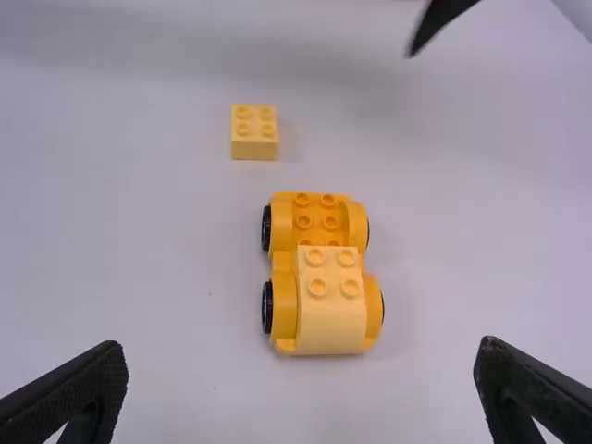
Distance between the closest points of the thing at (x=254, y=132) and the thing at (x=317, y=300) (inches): 3.2
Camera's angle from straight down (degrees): 34
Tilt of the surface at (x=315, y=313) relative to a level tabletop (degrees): 28
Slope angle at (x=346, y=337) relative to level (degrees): 57
